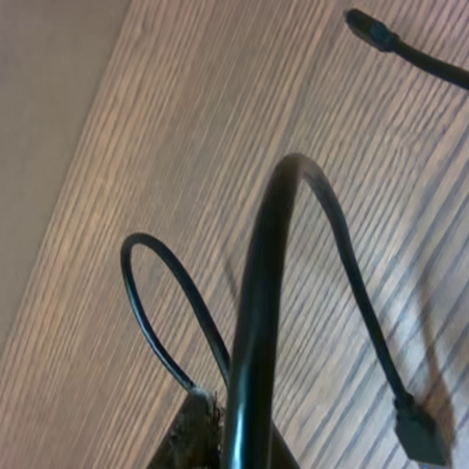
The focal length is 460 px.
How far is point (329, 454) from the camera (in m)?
0.220
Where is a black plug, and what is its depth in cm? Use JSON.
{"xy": [417, 433], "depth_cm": 19.8}
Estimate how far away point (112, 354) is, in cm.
30.7
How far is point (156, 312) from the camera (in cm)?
28.8
